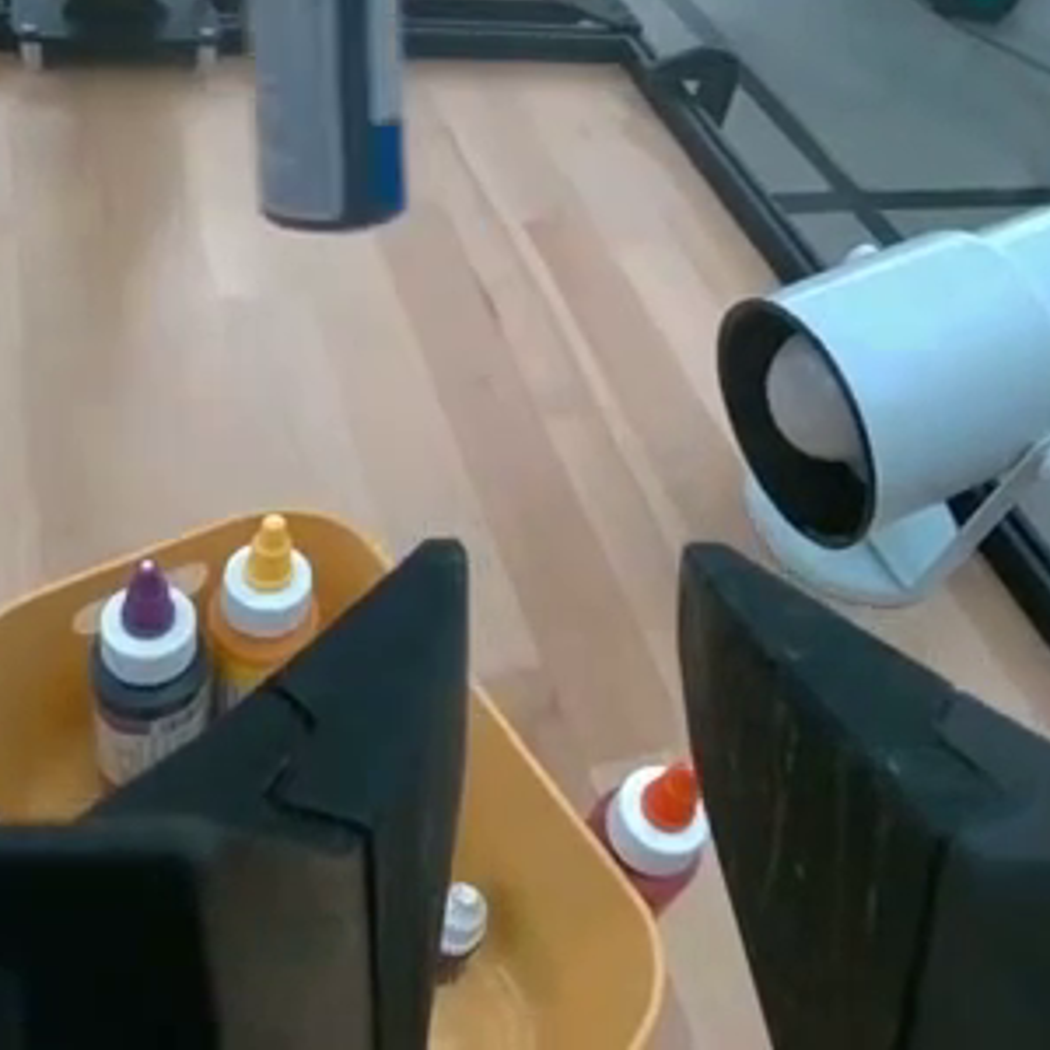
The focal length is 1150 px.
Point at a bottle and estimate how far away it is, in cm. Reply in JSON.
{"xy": [148, 670], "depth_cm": 32.4}
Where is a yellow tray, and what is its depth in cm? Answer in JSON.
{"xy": [561, 981], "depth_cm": 34.4}
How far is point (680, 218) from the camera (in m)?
0.720
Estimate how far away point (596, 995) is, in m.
0.329
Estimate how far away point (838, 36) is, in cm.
300.6
